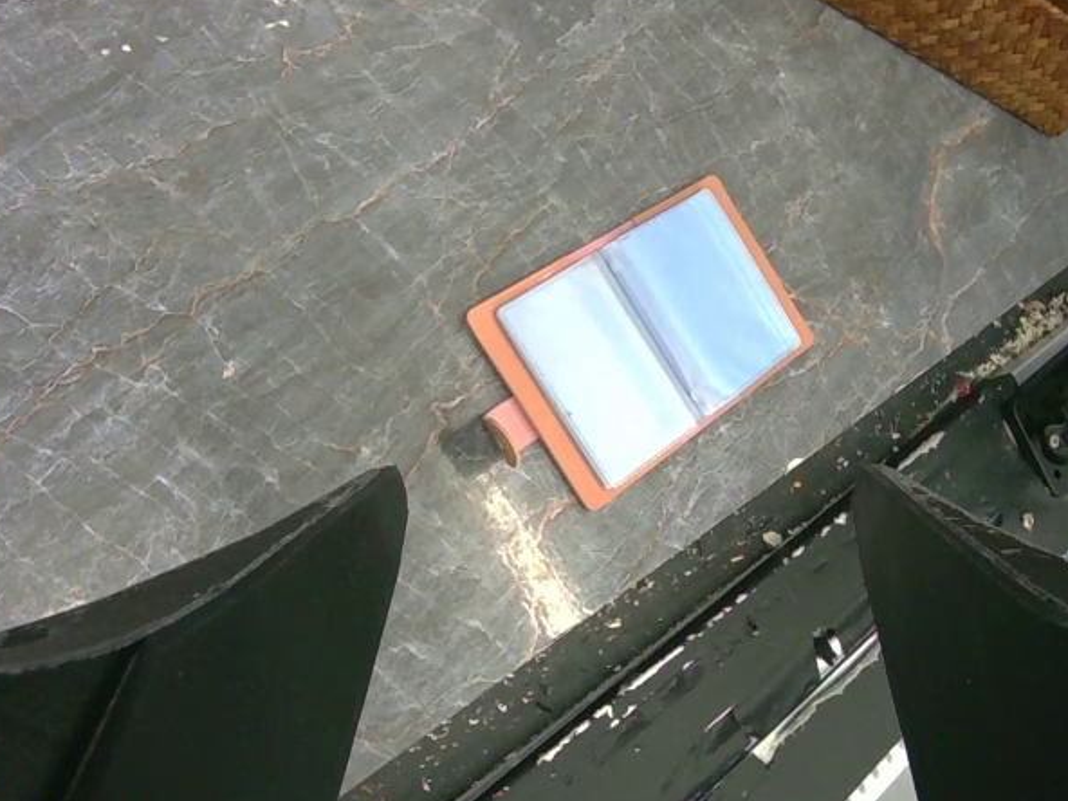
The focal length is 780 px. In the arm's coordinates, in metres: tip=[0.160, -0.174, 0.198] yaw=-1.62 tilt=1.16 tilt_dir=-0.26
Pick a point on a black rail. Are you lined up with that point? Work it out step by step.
Black rail: pixel (783, 614)
Spot straight below the gripper: (431, 533)
Error right in the picture: about 0.173 m
Error up in the picture: about -0.037 m
Picture right, in the arm's axes = (cos(yaw), sin(yaw)) = (cos(-1.62), sin(-1.62)) = (-0.049, -0.999)
Picture up, in the arm's axes = (-sin(yaw), cos(yaw)) = (0.999, -0.049)
Move = error right * picture right + error up * picture up = 0.173 * (-0.049, -0.999) + (-0.037) * (0.999, -0.049) = (-0.045, -0.171) m
Goal = tip + move = (0.160, -0.174) + (-0.045, -0.171) = (0.115, -0.345) m
Distance to move = sqrt((-0.045)^2 + (-0.171)^2) = 0.177 m
Lined up (within 0.02 m)? 0.177 >= 0.02, so no
